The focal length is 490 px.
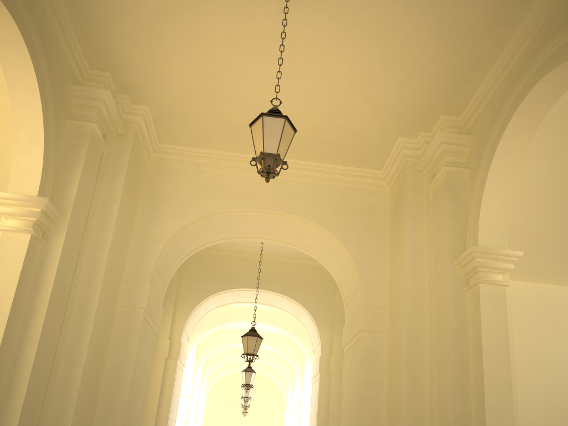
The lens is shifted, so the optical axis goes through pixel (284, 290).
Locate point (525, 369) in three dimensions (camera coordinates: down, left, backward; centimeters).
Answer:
(208, -638, -1287)

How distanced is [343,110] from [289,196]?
1892 millimetres

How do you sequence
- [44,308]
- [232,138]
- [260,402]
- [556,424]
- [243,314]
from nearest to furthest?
[44,308]
[232,138]
[556,424]
[243,314]
[260,402]

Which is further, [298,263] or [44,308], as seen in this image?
[298,263]

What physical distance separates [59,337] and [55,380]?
1.86ft

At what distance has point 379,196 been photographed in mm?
8977

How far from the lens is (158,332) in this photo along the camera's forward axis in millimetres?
12266

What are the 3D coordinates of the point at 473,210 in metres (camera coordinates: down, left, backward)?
(-1.09, -2.59, -6.64)

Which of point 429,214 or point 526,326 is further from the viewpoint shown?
point 526,326

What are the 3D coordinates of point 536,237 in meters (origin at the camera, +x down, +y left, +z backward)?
(-1.22, -5.76, -11.09)

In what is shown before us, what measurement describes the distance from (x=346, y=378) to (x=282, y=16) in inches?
231

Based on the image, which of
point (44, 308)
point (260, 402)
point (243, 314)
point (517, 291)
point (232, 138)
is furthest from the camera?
point (260, 402)

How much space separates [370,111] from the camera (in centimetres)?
744

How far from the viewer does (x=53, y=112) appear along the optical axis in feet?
20.5

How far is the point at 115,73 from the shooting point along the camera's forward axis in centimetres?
714

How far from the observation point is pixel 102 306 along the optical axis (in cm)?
712

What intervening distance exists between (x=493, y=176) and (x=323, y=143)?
3.05m

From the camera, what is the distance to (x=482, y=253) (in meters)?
6.25

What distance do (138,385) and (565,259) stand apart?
10512mm

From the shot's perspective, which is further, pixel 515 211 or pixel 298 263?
pixel 298 263

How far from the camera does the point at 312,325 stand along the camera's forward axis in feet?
43.2

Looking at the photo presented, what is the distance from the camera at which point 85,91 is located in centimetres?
688

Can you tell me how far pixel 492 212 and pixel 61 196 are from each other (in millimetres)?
5735
